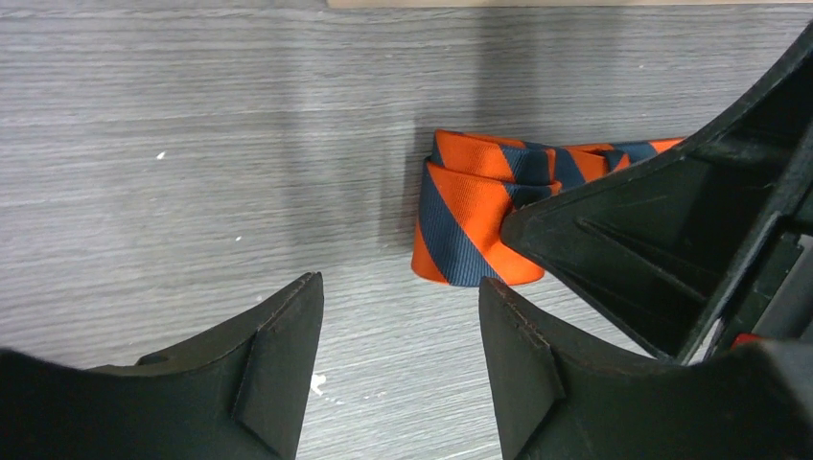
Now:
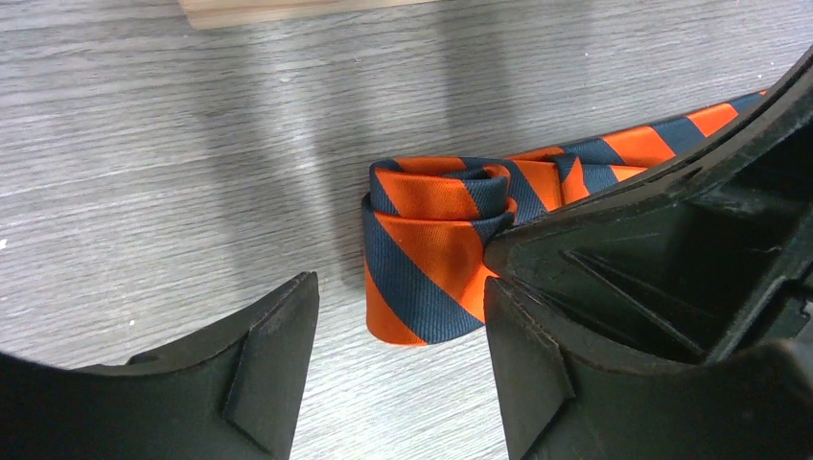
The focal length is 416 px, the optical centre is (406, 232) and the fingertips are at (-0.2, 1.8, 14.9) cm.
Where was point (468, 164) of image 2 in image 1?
[527, 146]
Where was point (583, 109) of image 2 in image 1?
[634, 115]
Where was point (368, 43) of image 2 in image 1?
[458, 34]
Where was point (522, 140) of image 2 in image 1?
[578, 134]
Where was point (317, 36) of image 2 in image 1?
[419, 24]
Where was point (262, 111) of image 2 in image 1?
[367, 78]
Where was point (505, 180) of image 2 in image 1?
[548, 156]
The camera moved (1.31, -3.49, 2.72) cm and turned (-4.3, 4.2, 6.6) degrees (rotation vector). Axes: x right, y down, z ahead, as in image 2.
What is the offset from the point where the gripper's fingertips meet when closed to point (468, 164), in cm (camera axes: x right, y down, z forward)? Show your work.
Same point in image 1: (527, 146)
Lens distortion: small
Corrected for the turn = (527, 146) rotated by (4.3, -4.2, -6.6) degrees = (484, 103)
Disparity in y = 103 - 164 = -61 px
Pixels from centre = 103 - 232 = -129 px
Depth = (focal length * move down - pixels from centre * move ahead) / disparity = (416 * (-3.49) - (-129) * 2.72) / (-61) = (-1451.84 - (-350.88)) / (-61) = -1100.96 / (-61) = 18.0 cm
Right of the camera = (x - centre x) * depth / focal length = (468 - 406) * 18.0 / 416 = 2.7 cm
Down from the camera = (y - centre y) * depth / focal length = (164 - 232) * 18.0 / 416 = -2.9 cm
From the fingertips = (right, down, depth) - fingertips = (2.7, -2.9, 18.0) - (-0.2, 1.8, 14.9) = (2.9, -4.7, 3.1) cm
Between the fingers? no
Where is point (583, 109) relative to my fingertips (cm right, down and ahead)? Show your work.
Same point in image 1: (634, 115)
Lens distortion: small
Corrected for the turn = (634, 115) rotated by (4.3, -4.2, -6.6) degrees = (585, 62)
Disparity in y = 62 - 109 = -47 px
Pixels from centre = 62 - 232 = -170 px
Depth = (focal length * move down - pixels from centre * move ahead) / disparity = (416 * (-3.49) - (-170) * 2.72) / (-47) = (-1451.84 - (-462.4)) / (-47) = -989.44 / (-47) = 21.1 cm
Right of the camera = (x - centre x) * depth / focal length = (583 - 406) * 21.1 / 416 = 9.0 cm
Down from the camera = (y - centre y) * depth / focal length = (109 - 232) * 21.1 / 416 = -6.2 cm
From the fingertips = (right, down, depth) - fingertips = (9.0, -6.2, 21.1) - (-0.2, 1.8, 14.9) = (9.2, -8.0, 6.2) cm
Between the fingers? no
